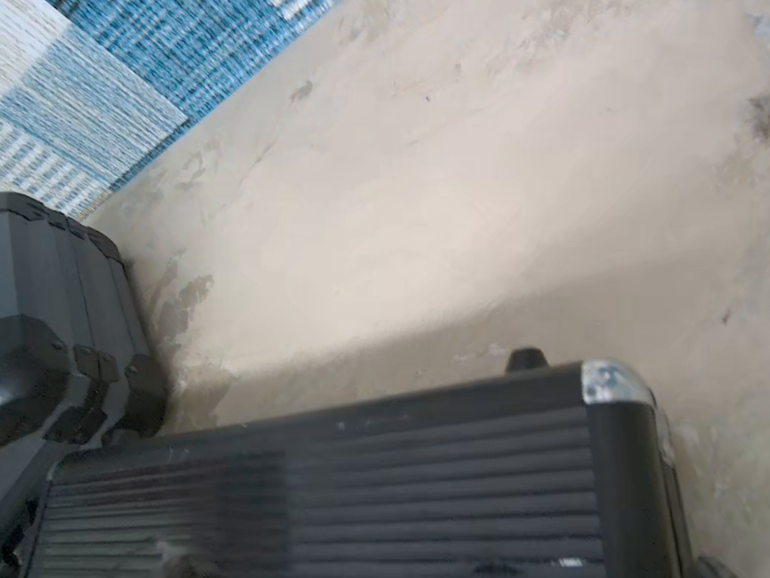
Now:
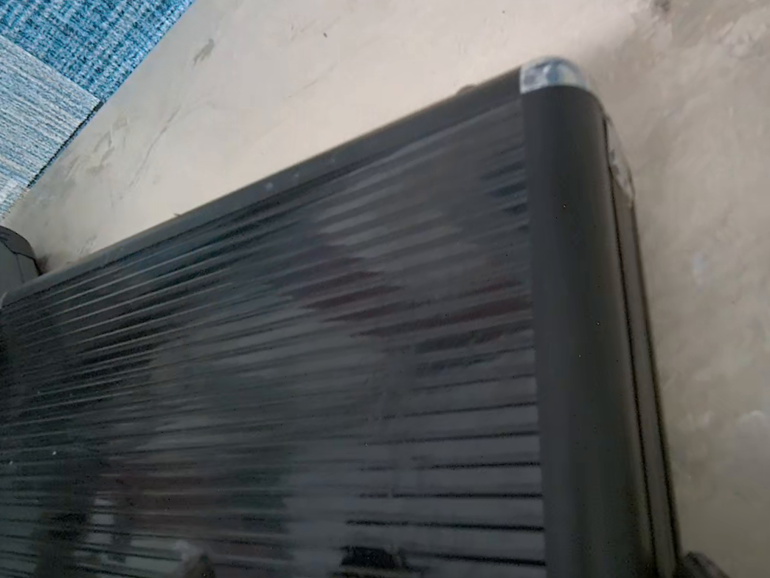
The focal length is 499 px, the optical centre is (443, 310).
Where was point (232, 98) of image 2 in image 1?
[331, 142]
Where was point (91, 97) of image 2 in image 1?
[180, 114]
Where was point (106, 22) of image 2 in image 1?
[206, 50]
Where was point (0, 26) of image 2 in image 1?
[112, 46]
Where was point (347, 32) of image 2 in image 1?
[450, 100]
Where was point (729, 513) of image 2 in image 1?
out of view
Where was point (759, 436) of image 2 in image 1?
out of view
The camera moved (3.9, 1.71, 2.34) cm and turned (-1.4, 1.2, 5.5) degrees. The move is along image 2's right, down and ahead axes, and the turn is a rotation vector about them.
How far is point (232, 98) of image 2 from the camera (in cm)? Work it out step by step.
Same point in image 1: (331, 142)
Lens distortion: small, but non-square pixels can throw off triangulation
Estimated depth: about 31.7 cm
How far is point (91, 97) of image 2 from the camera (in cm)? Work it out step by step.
Same point in image 1: (180, 114)
Lens distortion: small, but non-square pixels can throw off triangulation
Estimated depth: about 46.2 cm
